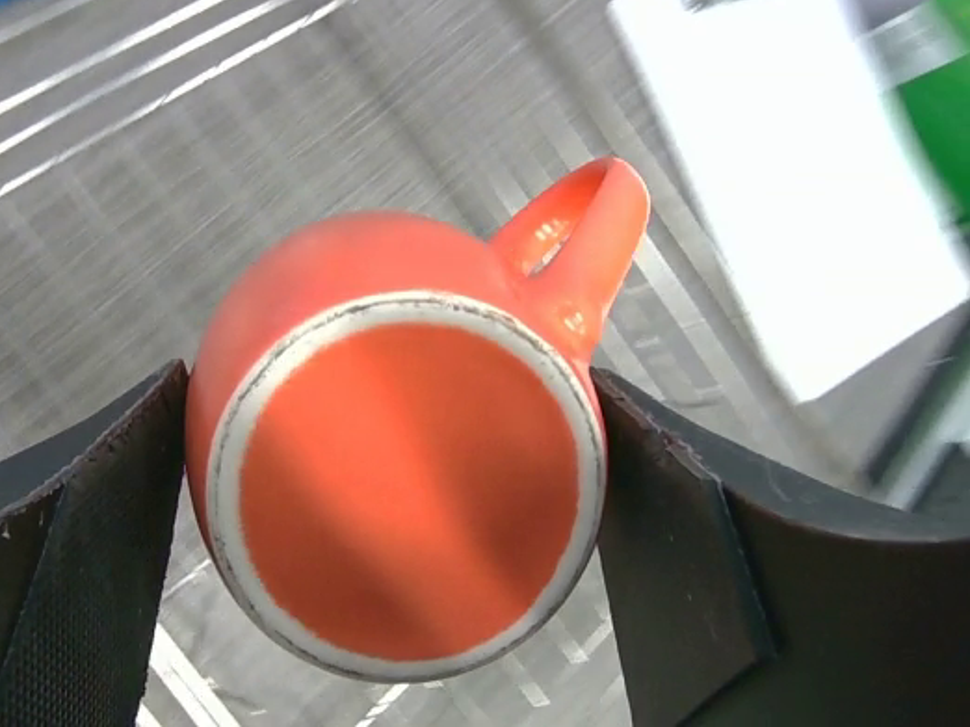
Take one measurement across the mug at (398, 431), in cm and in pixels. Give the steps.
Real size ≈ 7.3 cm
Opposite edges: (360, 677), (431, 219)
Size in pixels = √((431 - 360)² + (677 - 219)²) = 463 px
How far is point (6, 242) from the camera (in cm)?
34.6
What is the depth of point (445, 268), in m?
0.109
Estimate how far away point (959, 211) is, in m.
0.613
